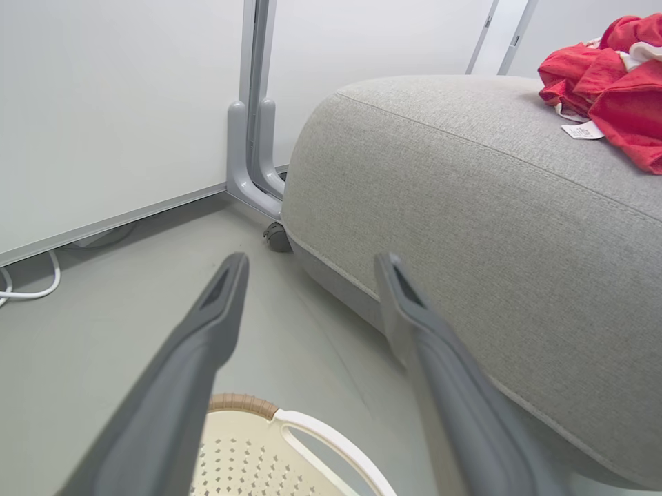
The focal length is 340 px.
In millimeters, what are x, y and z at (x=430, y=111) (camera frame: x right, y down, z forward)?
(108, -148, 362)

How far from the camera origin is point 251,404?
0.26 metres

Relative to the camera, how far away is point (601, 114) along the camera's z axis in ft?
1.08

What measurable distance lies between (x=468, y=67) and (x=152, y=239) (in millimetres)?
1318

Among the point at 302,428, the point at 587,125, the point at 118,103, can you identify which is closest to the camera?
the point at 302,428

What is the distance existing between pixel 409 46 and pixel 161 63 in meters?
0.73

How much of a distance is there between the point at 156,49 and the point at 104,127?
0.428 ft

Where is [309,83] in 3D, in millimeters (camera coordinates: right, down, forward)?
(-48, -364, 731)

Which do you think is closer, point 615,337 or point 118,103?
point 615,337

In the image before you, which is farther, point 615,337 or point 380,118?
point 380,118

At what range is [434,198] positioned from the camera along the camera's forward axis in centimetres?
34.2

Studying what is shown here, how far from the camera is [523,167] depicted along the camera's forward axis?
30.1 centimetres

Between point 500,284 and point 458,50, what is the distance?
115.1 centimetres

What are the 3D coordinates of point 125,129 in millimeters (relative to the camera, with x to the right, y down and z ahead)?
(-298, -172, 471)

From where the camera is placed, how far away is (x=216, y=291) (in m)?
0.09

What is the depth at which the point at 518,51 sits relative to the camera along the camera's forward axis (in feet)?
4.02

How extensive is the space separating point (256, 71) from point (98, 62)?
0.29 metres

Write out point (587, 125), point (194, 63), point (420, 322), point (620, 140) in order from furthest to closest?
point (194, 63), point (587, 125), point (620, 140), point (420, 322)

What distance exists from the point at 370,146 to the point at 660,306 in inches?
11.32

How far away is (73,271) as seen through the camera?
0.52m

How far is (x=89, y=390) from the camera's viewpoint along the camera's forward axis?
1.275 ft

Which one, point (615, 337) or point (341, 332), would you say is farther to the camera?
point (341, 332)

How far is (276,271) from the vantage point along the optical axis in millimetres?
618
